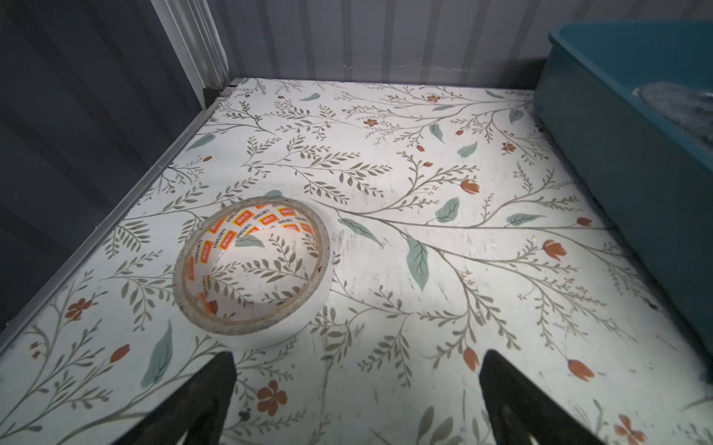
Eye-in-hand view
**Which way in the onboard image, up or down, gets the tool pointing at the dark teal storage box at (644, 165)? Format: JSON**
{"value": "up"}

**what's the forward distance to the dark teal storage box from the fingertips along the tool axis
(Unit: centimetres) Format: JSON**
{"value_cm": 8.7}

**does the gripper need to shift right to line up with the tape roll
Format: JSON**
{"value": false}

